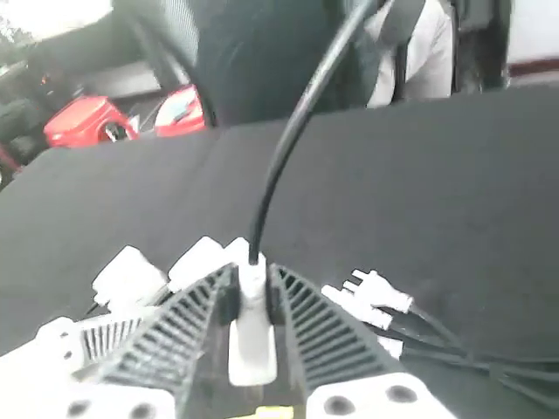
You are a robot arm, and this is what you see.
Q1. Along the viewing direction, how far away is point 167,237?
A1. 379 millimetres

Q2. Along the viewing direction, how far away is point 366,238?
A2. 314 millimetres

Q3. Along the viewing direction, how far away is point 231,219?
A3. 370 millimetres

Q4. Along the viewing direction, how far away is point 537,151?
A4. 318 millimetres

